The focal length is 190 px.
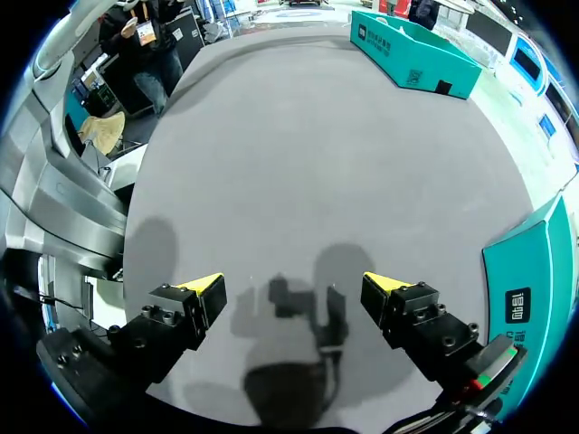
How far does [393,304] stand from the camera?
0.069 m

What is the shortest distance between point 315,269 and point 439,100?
51.2 centimetres

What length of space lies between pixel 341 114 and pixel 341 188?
0.517 ft

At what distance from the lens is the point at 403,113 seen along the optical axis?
1.018ft

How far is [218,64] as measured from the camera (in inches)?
18.28

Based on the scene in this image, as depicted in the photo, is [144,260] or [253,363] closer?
[253,363]

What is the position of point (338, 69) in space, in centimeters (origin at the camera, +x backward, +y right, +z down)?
(-38.7, 11.6, -35.4)

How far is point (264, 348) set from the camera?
183 mm

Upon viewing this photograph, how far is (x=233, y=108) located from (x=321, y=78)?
21.2cm

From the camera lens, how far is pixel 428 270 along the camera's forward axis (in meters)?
0.200

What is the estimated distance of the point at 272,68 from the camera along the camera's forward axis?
40.7 cm

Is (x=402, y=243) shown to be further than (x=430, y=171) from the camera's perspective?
No

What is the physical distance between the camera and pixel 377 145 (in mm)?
281

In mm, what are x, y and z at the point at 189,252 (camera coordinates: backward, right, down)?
(-237, -147, 63)

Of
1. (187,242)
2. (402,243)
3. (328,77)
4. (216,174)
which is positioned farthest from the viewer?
(328,77)

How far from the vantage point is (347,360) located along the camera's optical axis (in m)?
0.169

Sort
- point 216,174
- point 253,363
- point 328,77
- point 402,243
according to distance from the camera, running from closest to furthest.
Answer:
point 253,363 → point 402,243 → point 216,174 → point 328,77

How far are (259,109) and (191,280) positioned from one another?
0.320 meters

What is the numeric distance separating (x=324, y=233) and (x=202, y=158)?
239mm

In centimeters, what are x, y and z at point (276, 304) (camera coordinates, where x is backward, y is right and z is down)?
(-20.5, -2.0, 11.4)

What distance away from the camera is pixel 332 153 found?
11.03 inches

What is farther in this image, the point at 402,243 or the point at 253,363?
the point at 402,243
